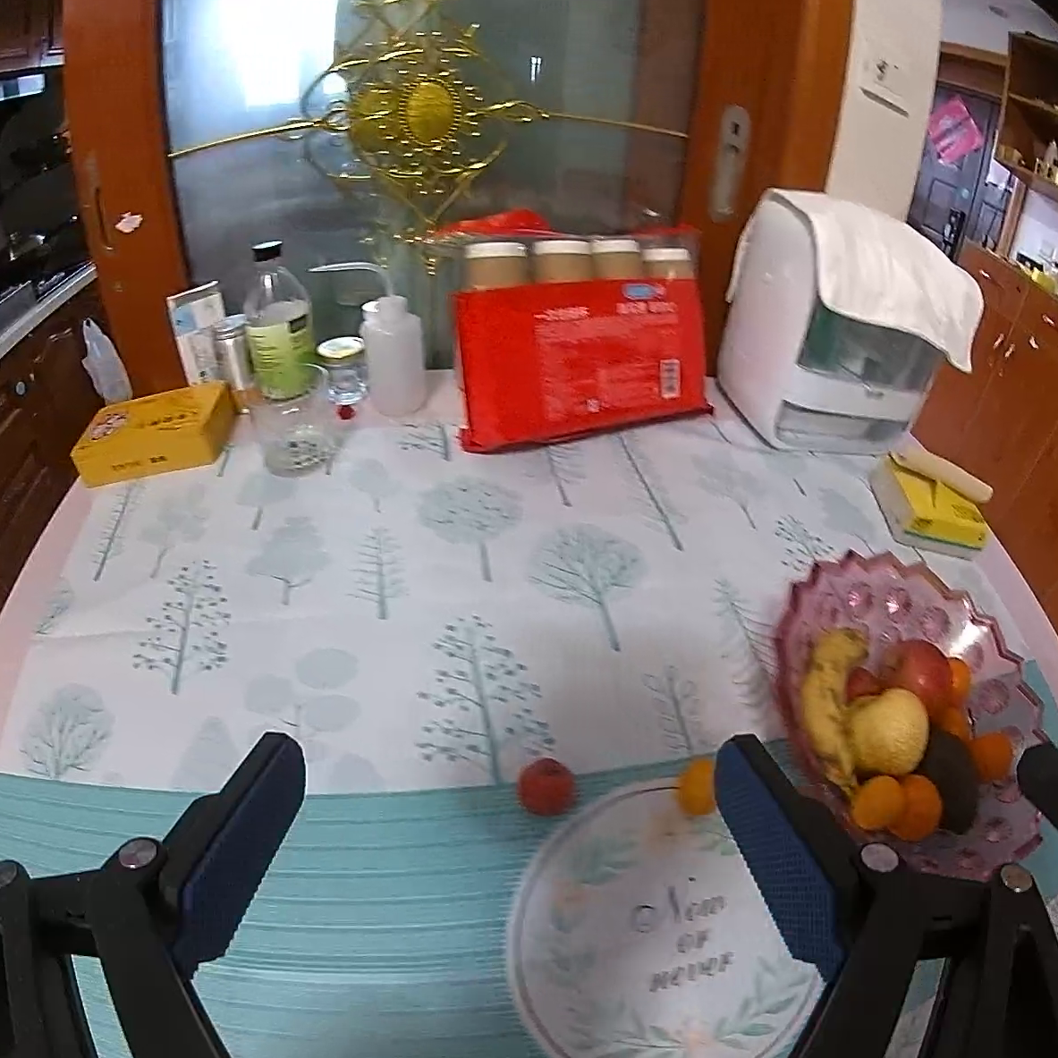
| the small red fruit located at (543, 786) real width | 32 mm |
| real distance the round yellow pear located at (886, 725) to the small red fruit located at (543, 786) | 217 mm |
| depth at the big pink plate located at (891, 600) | 369 mm |
